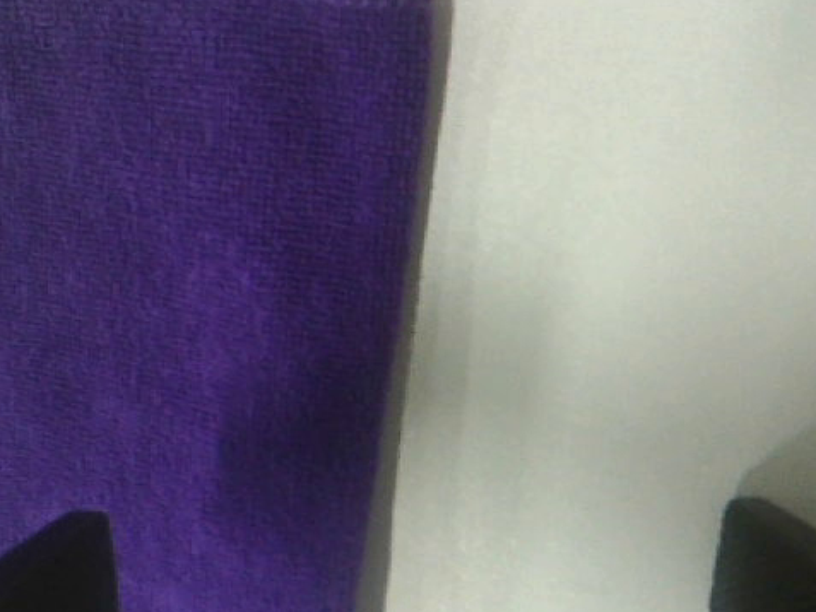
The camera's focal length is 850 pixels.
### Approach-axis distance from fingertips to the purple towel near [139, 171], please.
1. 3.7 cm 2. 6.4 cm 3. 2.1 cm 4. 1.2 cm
1. 3.7 cm

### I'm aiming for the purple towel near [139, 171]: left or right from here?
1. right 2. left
2. left

